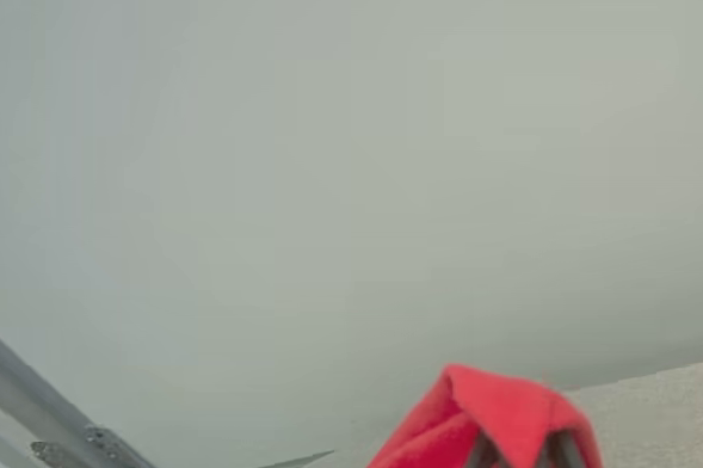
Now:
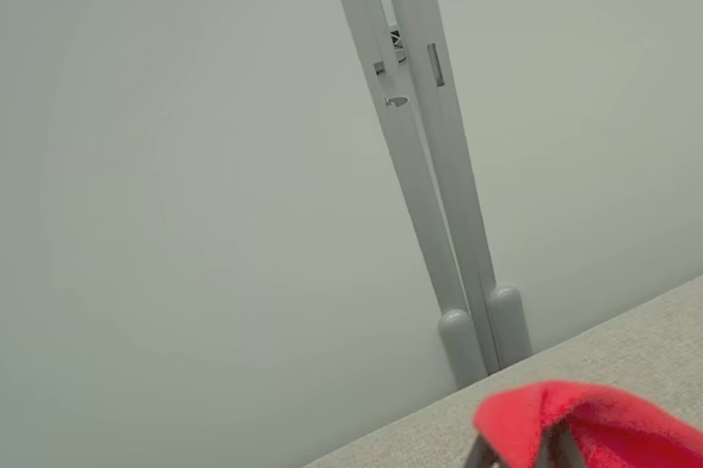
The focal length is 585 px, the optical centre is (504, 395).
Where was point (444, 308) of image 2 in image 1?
out of view
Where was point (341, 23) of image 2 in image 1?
out of view
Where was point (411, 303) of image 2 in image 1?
out of view
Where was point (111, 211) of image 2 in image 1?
[601, 110]
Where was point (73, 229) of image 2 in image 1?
[569, 120]
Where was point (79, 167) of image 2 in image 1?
[596, 69]
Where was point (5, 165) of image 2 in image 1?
[546, 59]
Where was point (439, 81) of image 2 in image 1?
out of view
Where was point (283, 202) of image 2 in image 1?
out of view
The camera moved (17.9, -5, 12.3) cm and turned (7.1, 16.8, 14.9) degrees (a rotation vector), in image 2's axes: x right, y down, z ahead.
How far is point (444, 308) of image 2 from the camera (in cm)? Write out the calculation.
Match in image 1: out of view, so can't triangulate
Depth ≈ 67.5 cm
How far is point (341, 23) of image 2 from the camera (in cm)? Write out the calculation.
Match in image 1: out of view, so can't triangulate
Depth ≈ 46.9 cm
